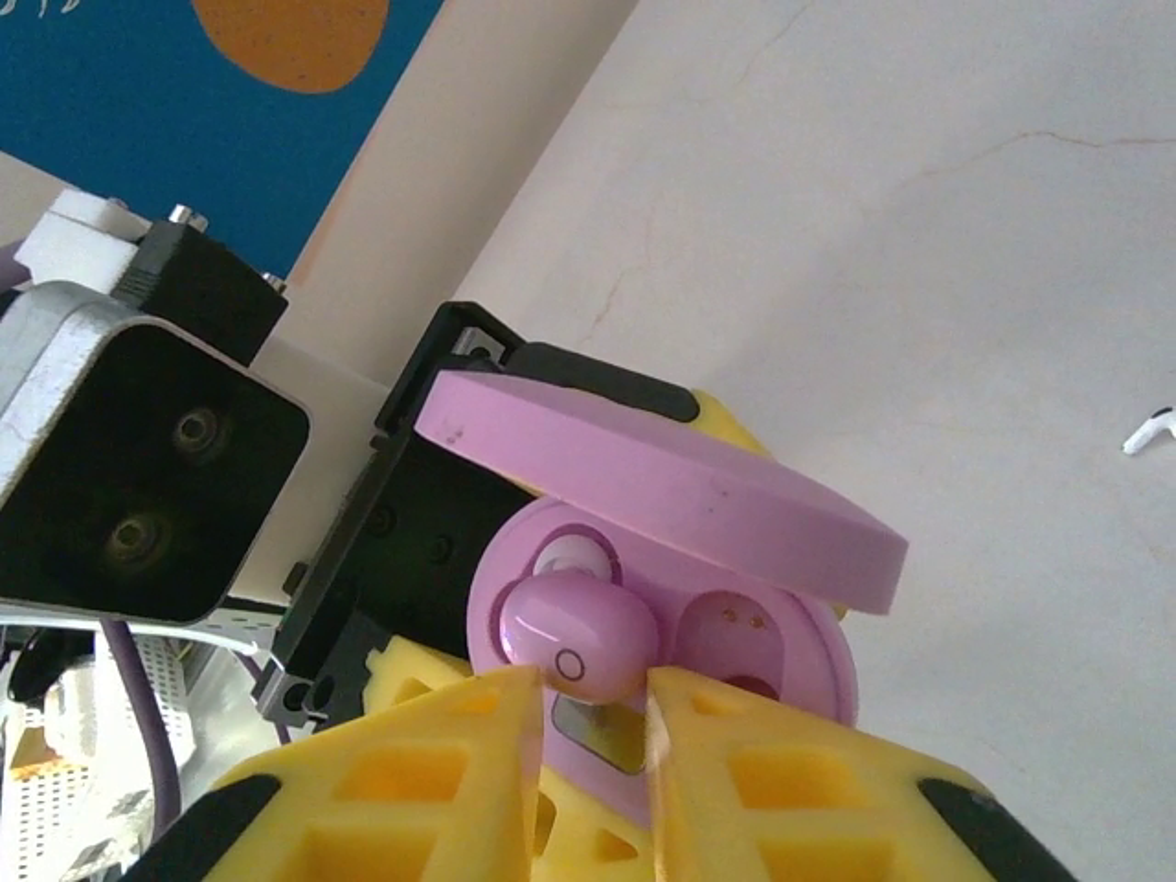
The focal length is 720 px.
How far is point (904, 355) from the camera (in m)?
0.394
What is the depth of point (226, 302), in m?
0.124
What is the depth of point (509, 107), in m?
0.700
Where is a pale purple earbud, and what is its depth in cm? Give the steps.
Position in the image: (574, 634)
Endpoints: (554, 685), (603, 580)
Size in pixels = √((603 − 554)² + (685 − 580)²) = 116 px
Real size ≈ 1.5 cm
Depth = focal length × real size / size in pixels = 720 × 1.5 / 116 = 9.3 cm
